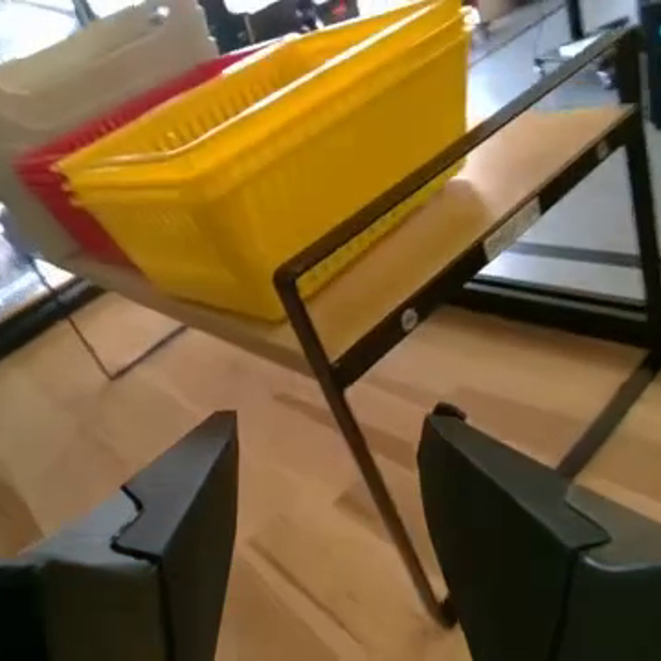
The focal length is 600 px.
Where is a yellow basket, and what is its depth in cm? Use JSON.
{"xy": [235, 173], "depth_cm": 19.0}
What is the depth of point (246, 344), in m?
0.239
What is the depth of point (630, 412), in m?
0.315
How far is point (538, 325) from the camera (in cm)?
40.1
